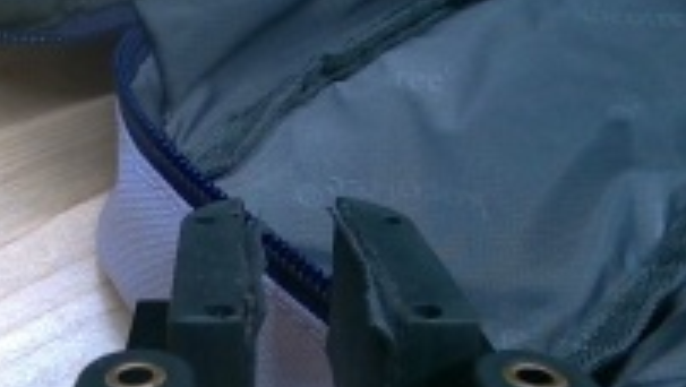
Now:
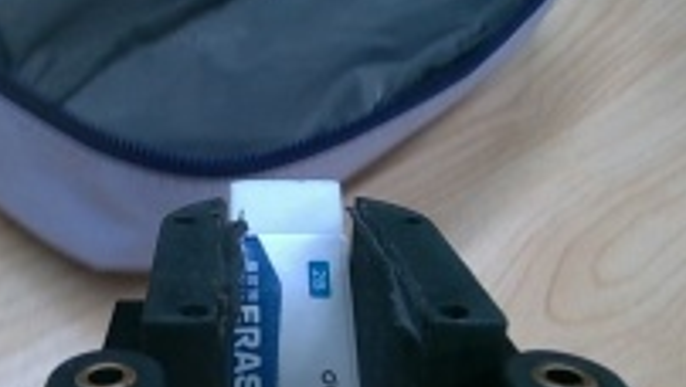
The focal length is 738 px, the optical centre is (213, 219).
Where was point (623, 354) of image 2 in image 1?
out of view
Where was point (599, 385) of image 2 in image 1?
on the gripper
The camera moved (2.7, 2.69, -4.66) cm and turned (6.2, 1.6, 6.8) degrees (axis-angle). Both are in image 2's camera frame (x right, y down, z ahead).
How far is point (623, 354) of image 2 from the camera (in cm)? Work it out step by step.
Same point in image 1: out of view, so can't triangulate
Estimated depth ~ 19.1 cm
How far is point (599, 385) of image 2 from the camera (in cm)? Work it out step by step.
Same point in image 1: it moves with the camera, so can't triangulate
Estimated depth ~ 7.0 cm
